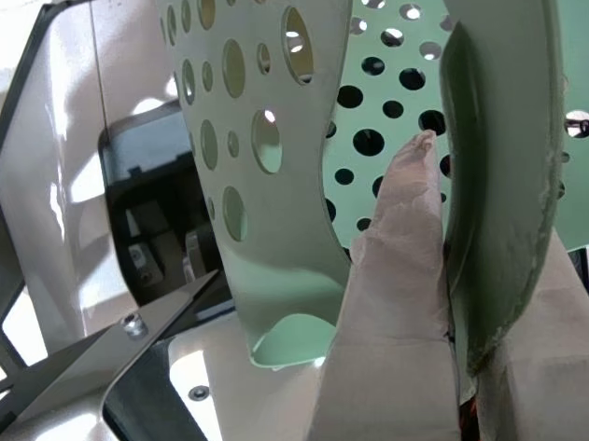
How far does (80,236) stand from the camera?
0.556m

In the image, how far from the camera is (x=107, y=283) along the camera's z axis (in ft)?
1.900

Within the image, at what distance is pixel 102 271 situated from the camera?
1.879 feet

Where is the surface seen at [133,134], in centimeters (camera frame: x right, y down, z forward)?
(-12.9, -7.1, 52.8)

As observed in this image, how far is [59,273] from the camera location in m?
0.572

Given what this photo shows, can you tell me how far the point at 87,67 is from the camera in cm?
49.6

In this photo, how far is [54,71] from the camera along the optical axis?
49.2 cm

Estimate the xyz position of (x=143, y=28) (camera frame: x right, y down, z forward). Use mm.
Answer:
(-115, -150, 494)

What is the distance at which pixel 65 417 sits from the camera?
0.961ft

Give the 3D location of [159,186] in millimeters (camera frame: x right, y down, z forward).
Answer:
(-115, -30, 559)

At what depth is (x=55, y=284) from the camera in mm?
579

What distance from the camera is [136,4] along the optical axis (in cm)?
48.2

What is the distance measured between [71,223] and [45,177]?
0.044 m

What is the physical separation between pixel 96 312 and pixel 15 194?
0.418ft
